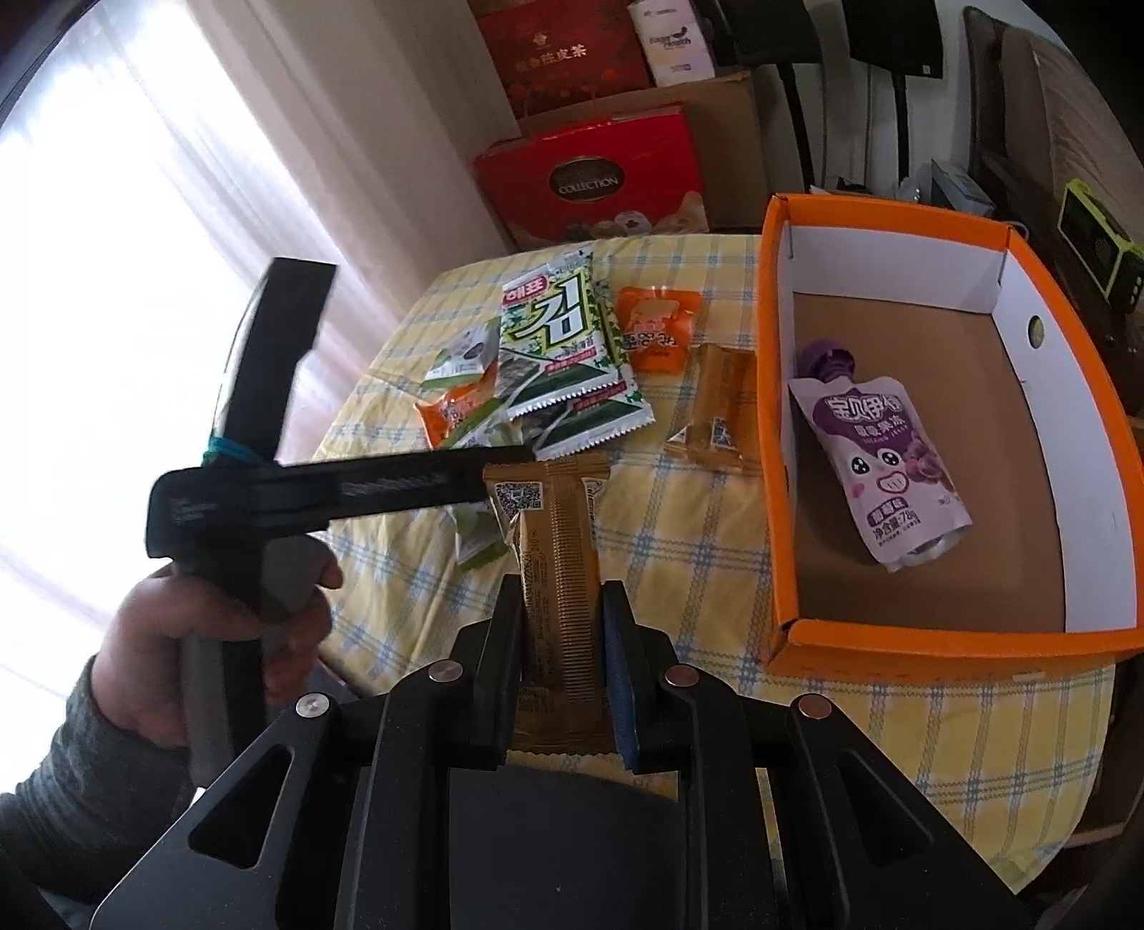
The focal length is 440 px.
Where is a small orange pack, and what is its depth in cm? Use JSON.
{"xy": [657, 317], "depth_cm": 26.9}
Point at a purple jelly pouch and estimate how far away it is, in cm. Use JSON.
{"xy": [907, 511], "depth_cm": 12.6}
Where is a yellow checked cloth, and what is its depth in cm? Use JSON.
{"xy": [657, 508], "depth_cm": 20.9}
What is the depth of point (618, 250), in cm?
34.1
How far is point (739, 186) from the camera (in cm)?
53.7
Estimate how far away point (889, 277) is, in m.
0.204
